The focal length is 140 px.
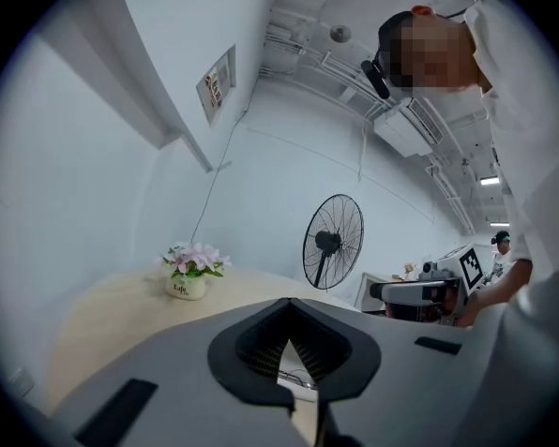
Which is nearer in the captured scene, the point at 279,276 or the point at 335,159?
the point at 279,276

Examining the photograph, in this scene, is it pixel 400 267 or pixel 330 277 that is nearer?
pixel 330 277

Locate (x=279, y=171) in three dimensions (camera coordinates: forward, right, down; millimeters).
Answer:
(1677, 2, -647)

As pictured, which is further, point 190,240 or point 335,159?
point 335,159

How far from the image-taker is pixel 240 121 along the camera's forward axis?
1.543 m

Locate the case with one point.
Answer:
[295,373]

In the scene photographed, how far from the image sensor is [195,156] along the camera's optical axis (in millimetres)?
1029

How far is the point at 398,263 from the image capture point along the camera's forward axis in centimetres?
213.4

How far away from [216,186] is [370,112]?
261.8 cm

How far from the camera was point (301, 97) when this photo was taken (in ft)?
5.586

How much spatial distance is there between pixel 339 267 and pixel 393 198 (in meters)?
1.990

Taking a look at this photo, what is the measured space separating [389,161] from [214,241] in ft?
10.244

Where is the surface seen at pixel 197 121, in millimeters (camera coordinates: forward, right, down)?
(752, -549, -678)

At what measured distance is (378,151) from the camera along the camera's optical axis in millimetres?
2002

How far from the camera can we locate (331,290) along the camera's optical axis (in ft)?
5.998

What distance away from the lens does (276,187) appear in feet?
5.477

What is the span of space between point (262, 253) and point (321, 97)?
2.519 metres

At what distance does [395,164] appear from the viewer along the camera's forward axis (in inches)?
82.47
